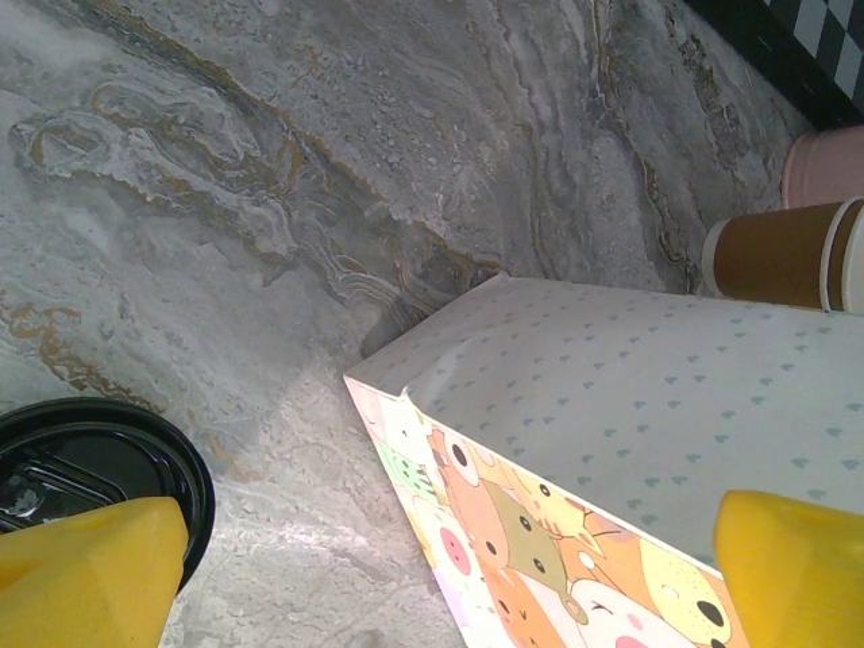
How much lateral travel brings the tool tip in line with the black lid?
5.3 in left
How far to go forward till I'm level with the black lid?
around 3.2 in
